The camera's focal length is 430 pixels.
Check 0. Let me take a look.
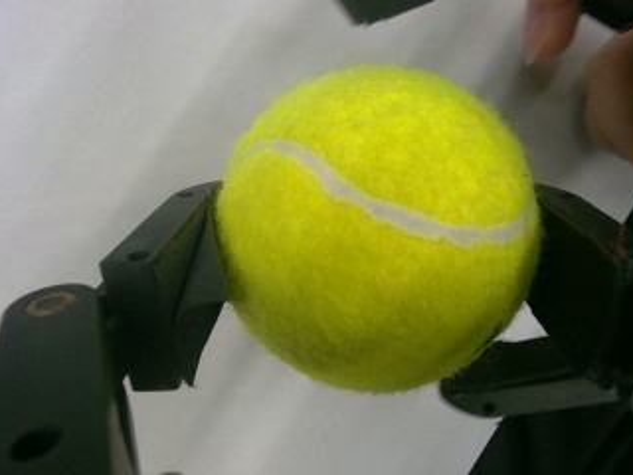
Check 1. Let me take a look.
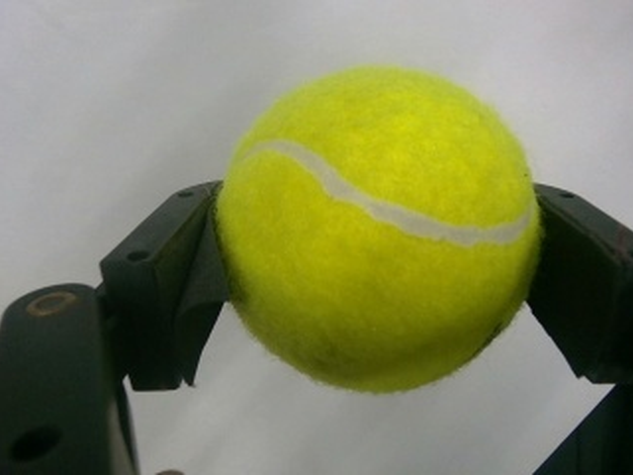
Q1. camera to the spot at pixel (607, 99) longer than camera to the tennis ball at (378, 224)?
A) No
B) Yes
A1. B)

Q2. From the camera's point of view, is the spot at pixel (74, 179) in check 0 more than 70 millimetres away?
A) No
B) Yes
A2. B)

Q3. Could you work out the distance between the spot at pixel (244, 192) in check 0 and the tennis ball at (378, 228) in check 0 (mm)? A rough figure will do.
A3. 25 millimetres

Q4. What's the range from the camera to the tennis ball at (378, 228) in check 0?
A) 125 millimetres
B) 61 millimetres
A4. B)

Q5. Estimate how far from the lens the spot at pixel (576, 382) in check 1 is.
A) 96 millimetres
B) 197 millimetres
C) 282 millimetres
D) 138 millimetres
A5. B)

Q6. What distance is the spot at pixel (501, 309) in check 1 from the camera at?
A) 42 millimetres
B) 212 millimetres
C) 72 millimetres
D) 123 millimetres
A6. C)

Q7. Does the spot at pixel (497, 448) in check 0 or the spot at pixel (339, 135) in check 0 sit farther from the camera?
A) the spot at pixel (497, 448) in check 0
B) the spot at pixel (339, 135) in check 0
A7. A)

